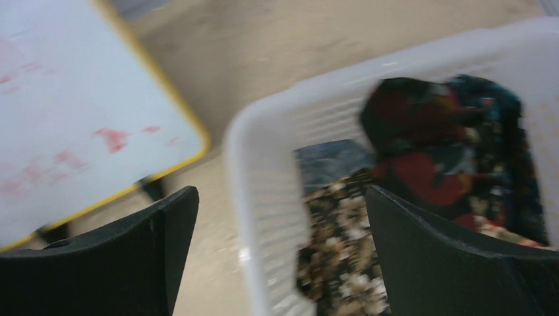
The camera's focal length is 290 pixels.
Tell me the sideways distance I'd have to cover to line up with the whiteboard seen at (66, 99). I need it in inches. left by 8.1 inches
What forward advance puts the fingertips level with the whiteboard seen at (66, 99) in inches? 5.2 inches
